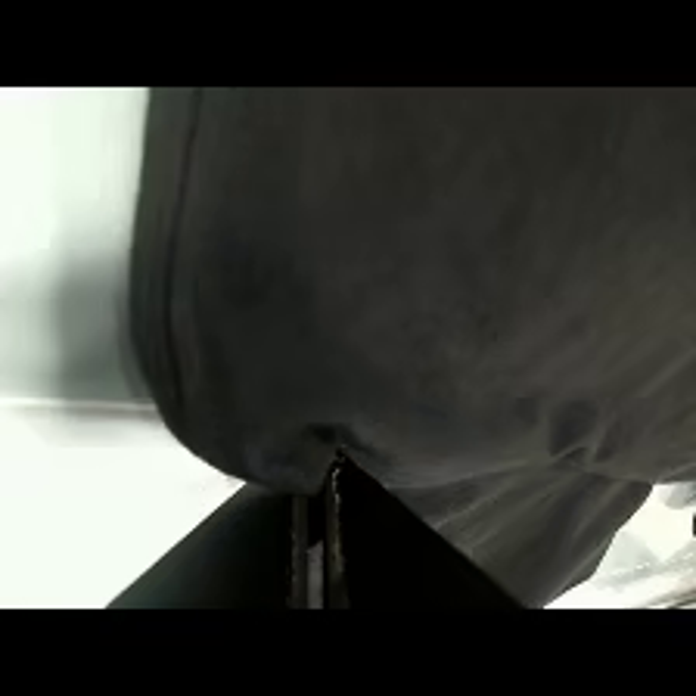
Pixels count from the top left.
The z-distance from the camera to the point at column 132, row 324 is 13.4 cm.
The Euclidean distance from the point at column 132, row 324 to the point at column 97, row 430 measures 2.7 cm.
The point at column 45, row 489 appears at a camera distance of 15.4 cm.
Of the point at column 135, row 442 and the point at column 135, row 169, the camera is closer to the point at column 135, row 169.
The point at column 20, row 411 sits 13.6 cm from the camera.
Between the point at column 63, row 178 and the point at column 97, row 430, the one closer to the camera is the point at column 63, row 178.
